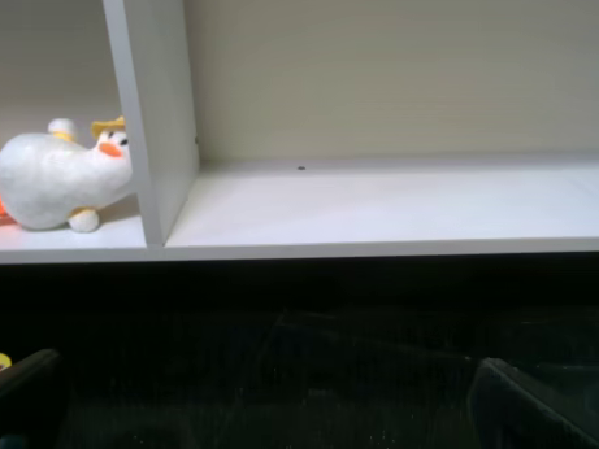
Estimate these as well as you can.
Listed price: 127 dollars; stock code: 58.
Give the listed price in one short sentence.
The listed price is 127 dollars.

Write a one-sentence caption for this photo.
A white plush bird with a yellow hat lies on a pale shelf above a dark area.

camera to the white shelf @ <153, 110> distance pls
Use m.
0.31 m

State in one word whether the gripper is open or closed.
Open

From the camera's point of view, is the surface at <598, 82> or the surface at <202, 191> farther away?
the surface at <598, 82>

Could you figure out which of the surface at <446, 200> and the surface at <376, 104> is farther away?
the surface at <376, 104>

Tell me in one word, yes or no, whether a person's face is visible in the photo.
No

